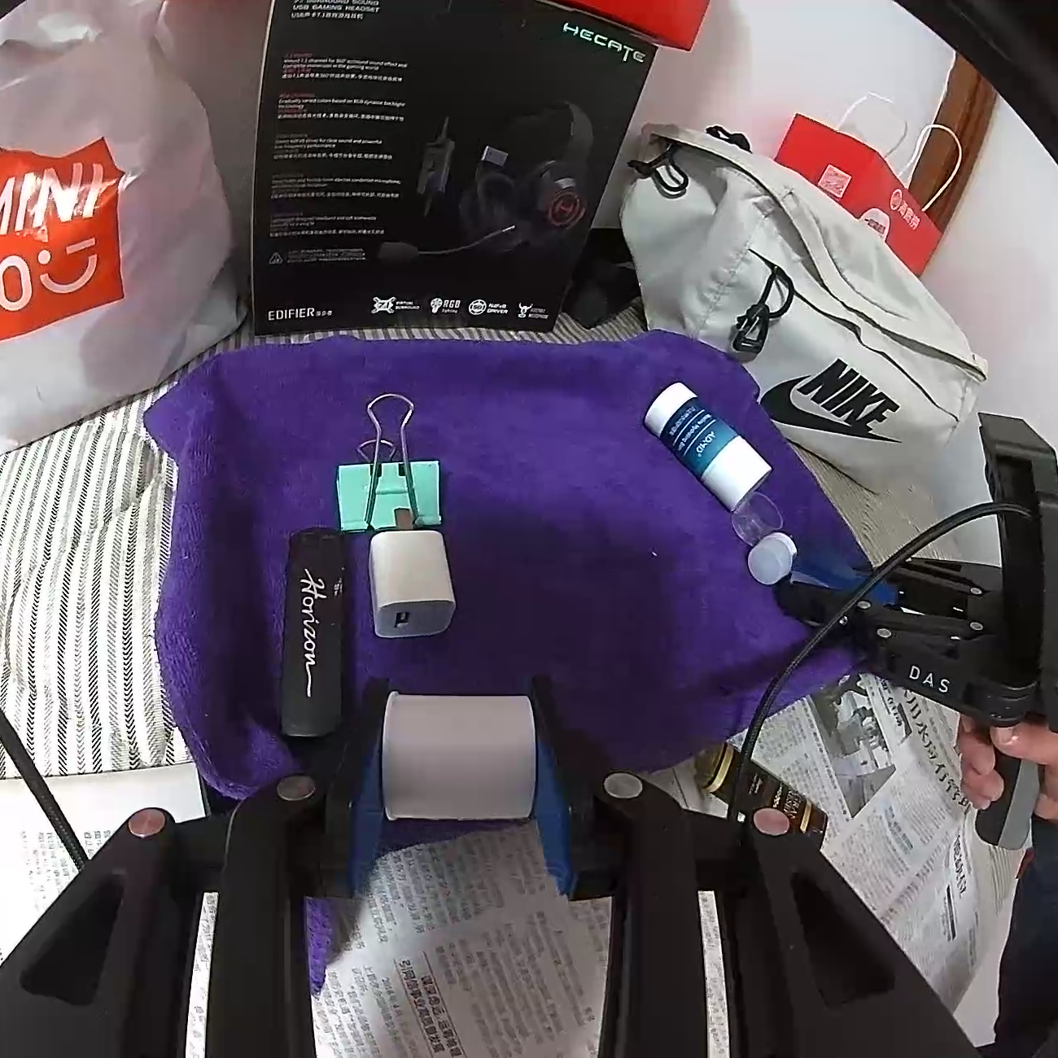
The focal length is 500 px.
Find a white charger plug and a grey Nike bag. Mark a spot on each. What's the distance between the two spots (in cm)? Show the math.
White charger plug: pixel (410, 583), depth ≈ 16.3 cm
Grey Nike bag: pixel (816, 317), depth ≈ 24.9 cm
Difference across the image ≈ 32.0 cm
Depth difference = 24.9 − 16.3 = 8.6 cm
Total distance = √(difference across the image² + depth difference²) = √(32.0² + 8.6²) = 33.1 cm
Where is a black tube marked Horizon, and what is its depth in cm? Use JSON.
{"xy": [316, 632], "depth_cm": 16.4}
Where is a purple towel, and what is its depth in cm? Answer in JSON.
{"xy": [547, 506], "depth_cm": 23.0}
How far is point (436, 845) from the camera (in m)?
0.147
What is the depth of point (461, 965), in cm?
12.4
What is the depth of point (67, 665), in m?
0.149
